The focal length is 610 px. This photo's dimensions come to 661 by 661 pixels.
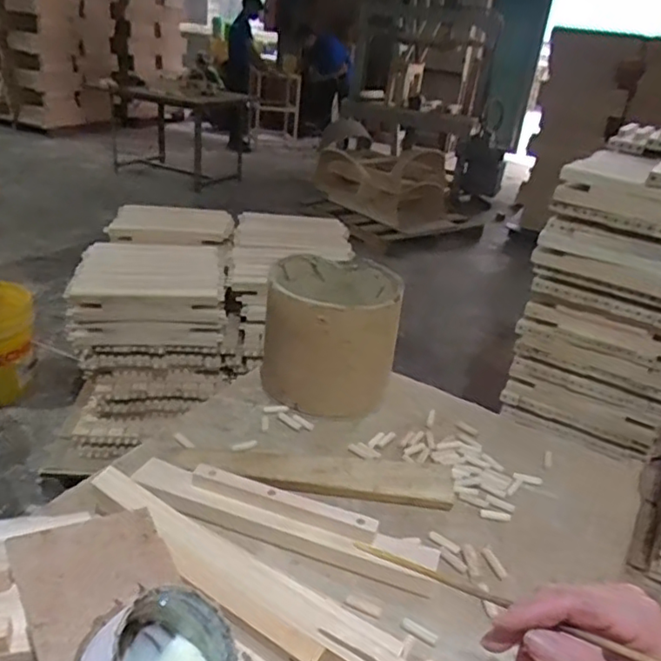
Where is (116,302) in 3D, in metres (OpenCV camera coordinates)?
(-0.572, -0.075, 1.621)

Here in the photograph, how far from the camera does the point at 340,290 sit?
1.092m

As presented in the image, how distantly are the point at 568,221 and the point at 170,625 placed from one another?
1387mm

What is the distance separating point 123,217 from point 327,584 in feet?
6.281

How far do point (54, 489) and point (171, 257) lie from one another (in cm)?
77.5

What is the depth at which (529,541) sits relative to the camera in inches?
30.91

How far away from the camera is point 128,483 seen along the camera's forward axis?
64.7 cm

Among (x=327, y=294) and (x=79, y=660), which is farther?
(x=327, y=294)

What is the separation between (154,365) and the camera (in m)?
1.779

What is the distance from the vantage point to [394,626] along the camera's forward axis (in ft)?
2.059

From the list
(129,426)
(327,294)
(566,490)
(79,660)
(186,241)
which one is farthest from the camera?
(186,241)

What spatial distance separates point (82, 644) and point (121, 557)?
6.4 cm

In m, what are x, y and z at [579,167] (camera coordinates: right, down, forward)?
(0.617, -0.404, 1.507)

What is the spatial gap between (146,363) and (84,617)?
1435 mm

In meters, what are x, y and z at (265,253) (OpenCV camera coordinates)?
(-0.210, -0.249, 1.970)

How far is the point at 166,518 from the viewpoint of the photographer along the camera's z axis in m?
0.604

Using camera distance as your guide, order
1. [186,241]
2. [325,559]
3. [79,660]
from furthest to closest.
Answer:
1. [186,241]
2. [325,559]
3. [79,660]

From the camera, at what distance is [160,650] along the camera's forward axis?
15.80 inches

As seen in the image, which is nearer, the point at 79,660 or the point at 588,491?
the point at 79,660

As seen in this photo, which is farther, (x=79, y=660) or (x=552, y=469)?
(x=552, y=469)

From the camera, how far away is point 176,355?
5.800ft

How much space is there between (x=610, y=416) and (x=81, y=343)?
1.477m

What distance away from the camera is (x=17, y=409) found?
2186 mm
